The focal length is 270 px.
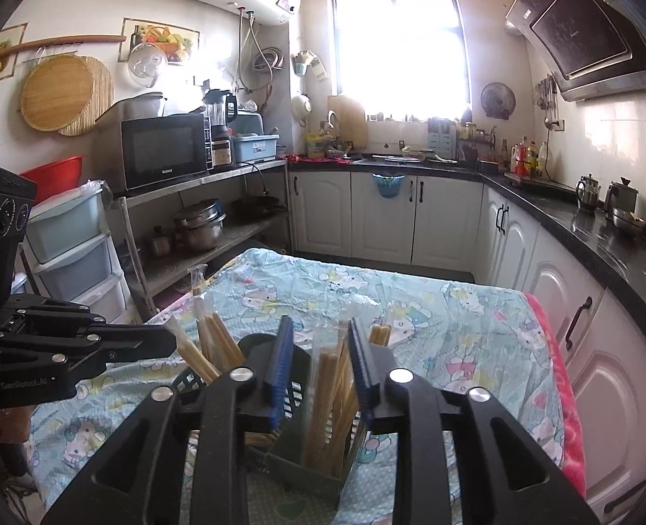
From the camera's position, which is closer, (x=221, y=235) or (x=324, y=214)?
(x=221, y=235)

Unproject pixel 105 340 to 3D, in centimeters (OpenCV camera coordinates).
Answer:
(-11.3, 4.1, 9.8)

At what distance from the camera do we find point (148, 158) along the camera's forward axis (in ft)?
2.493

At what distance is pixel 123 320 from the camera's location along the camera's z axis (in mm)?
781

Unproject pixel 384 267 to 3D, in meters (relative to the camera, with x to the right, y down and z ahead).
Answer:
(0.408, 0.031, 1.719)

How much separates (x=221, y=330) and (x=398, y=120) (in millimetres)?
2111

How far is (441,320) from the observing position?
442 mm

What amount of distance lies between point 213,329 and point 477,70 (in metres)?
2.315

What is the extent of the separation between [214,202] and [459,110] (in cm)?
189.2

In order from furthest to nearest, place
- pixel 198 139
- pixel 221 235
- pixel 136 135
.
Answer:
pixel 221 235 → pixel 198 139 → pixel 136 135

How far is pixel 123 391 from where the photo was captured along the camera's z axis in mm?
294

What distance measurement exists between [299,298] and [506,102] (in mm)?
2095

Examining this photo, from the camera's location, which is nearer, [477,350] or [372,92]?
[477,350]

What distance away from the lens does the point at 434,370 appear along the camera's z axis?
34.3 centimetres

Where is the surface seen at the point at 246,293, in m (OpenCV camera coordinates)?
(-0.170, 0.068, 0.568)

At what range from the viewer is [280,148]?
169.5cm

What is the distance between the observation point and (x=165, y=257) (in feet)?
3.622

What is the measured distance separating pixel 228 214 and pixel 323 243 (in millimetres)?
689

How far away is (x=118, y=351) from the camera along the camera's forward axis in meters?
0.099

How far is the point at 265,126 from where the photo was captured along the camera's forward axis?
183.6 cm

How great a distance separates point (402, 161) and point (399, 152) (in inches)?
15.33

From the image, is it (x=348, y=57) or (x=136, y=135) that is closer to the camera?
(x=136, y=135)

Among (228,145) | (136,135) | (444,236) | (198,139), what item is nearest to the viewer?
(136,135)
